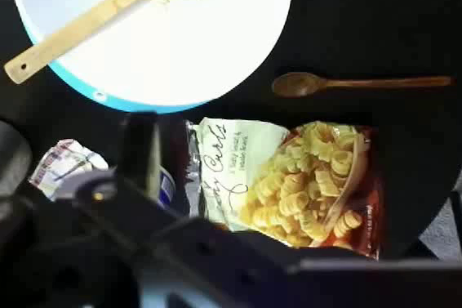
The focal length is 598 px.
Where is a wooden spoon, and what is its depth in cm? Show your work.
Location: (364, 85)
Edge pixels: (271, 84), (452, 84)
Apparent size = 452 - 271 = 181 px
Actual size ~ 23.6 cm
Depth = focal length * actual size / apparent size = 598 * 23.6 / 181 = 78.0 cm
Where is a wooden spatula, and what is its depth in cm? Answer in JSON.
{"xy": [95, 19], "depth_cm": 66.0}
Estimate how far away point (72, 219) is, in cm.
11.3
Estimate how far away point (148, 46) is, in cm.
72.1
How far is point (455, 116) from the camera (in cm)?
81.1
